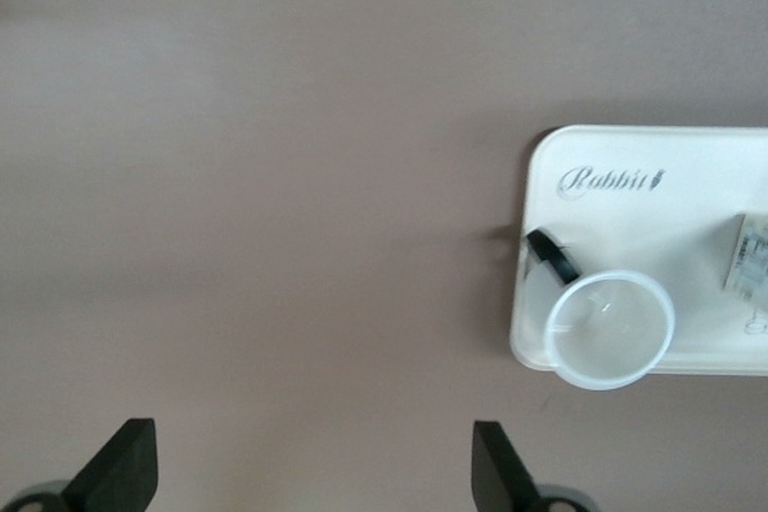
[request] To close the horizontal gap between the cup and the gripper by moving only the gripper, should it be shifted right or left?
[reply] right
[request] Which half of the photo, right or left, would you crop off to get rid of the milk?
[reply] right
[request] If I tell someone standing where the camera is to look right of the cup to find the milk, is that correct advice?
[reply] yes
